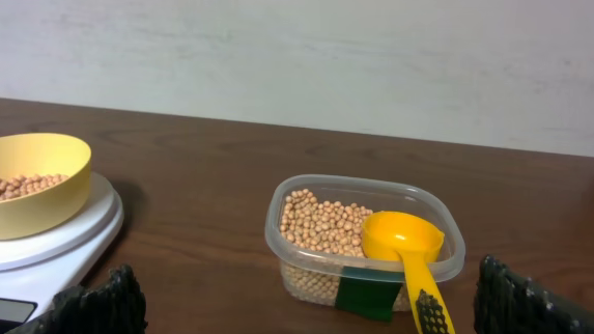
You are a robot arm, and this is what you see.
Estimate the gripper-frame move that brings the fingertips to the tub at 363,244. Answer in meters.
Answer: Shift 0.051 m right, 0.096 m down and 0.165 m forward.
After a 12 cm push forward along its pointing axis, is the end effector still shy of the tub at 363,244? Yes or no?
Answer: Yes.
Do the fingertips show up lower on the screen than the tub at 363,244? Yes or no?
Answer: Yes.
